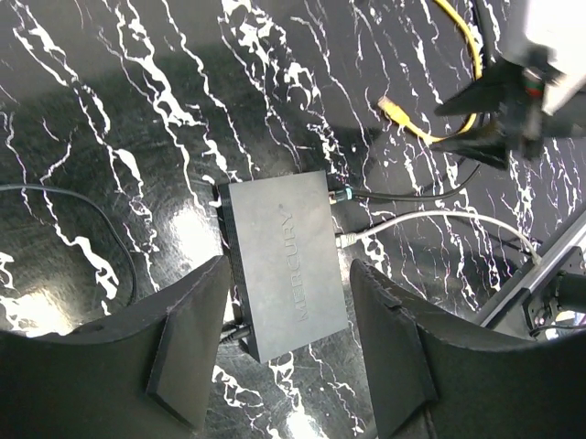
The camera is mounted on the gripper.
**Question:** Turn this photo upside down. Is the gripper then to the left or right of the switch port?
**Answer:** right

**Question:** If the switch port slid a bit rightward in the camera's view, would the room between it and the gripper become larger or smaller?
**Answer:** larger

